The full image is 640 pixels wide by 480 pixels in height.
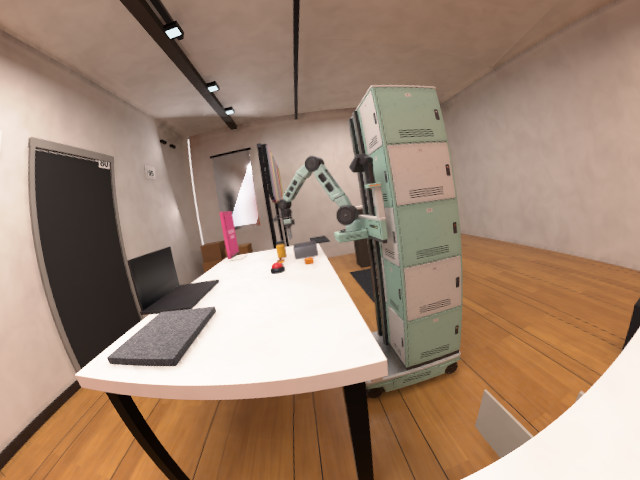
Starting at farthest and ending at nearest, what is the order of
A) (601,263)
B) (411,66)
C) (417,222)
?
1. (411,66)
2. (601,263)
3. (417,222)

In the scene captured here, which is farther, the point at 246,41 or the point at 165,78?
the point at 165,78

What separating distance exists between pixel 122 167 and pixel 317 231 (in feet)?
13.066

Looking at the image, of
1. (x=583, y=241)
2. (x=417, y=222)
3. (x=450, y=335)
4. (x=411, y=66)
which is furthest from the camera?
(x=411, y=66)

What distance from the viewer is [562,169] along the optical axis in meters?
2.474

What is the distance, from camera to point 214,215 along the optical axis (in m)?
5.308

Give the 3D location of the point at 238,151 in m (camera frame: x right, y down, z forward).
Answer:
(-1.769, -1.921, 5.151)

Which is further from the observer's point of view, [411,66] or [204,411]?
[411,66]

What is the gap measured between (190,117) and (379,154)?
4.388 metres

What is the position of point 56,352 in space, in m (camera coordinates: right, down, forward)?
(-2.278, 0.972, 1.208)

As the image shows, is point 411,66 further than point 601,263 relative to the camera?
Yes

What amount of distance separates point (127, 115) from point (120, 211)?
1504mm

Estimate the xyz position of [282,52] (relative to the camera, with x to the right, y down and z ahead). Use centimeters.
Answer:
(-49.2, -245.9, 271.5)

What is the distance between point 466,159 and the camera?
4.919 meters

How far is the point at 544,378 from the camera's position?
3.144ft

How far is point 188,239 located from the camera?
475.2 centimetres

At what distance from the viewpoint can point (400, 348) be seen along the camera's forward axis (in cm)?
135.7

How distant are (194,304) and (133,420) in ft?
2.031

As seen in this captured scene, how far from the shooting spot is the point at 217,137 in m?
5.098

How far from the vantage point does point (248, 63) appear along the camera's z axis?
9.237 ft

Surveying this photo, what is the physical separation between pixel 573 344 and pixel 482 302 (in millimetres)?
1111

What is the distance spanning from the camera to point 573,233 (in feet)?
8.079

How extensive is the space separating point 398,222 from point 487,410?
91.6 cm
